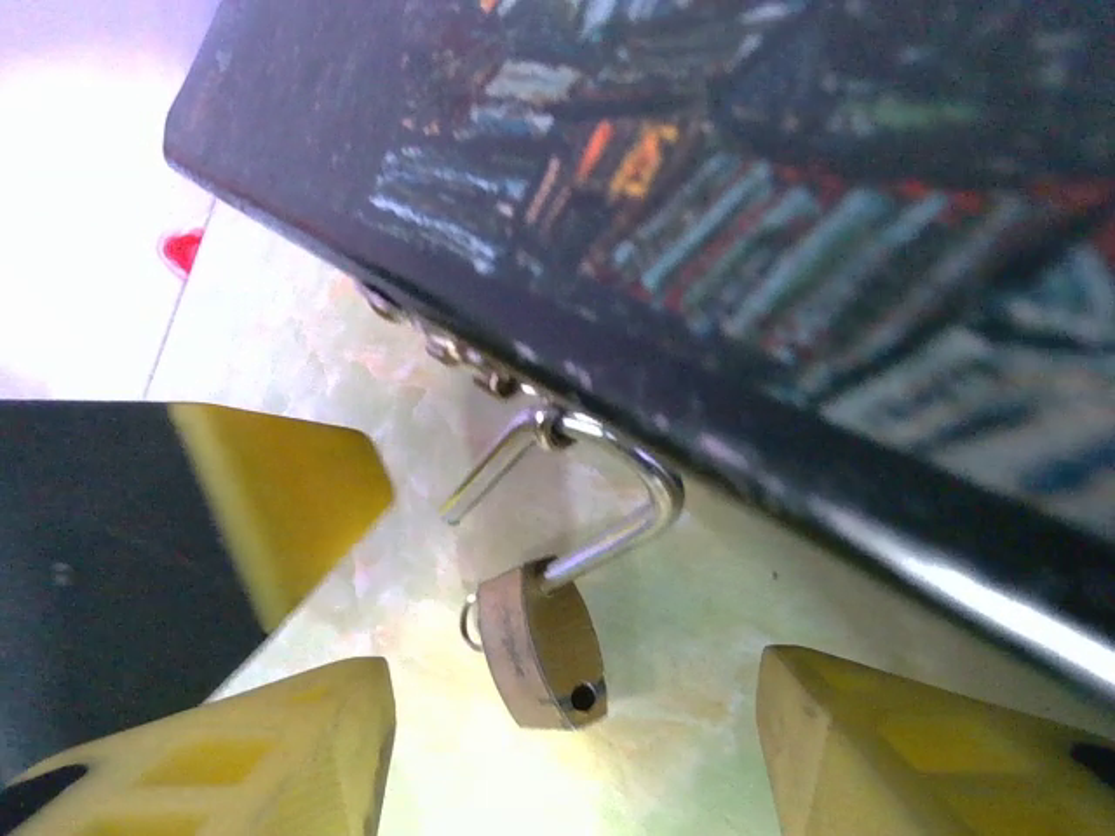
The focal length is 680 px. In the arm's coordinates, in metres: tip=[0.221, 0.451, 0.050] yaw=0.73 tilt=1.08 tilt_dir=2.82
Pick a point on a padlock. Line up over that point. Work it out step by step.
Padlock: at (540, 643)
Spot straight below the gripper: (718, 692)
Gap right in the picture ≈ -0.025 m
Gap up in the picture ≈ 0.009 m
Picture right, in the arm's axes = (cos(yaw), sin(yaw)) = (cos(0.73), sin(0.73)) = (0.745, 0.667)
Picture up, in the arm's axes = (-sin(yaw), cos(yaw)) = (-0.667, 0.745)
Move = gap right × picture right + gap up × picture up = -0.025 × (0.745, 0.667) + 0.009 × (-0.667, 0.745) = (-0.025, -0.010) m
Goal = tip + move = (0.221, 0.451) + (-0.025, -0.010) = (0.196, 0.441) m
Length of the move = √((-0.025)² + (-0.010)²) = 0.027 m
Lined up to begin with (within 0.02 m)? 0.027 ≥ 0.02, so no
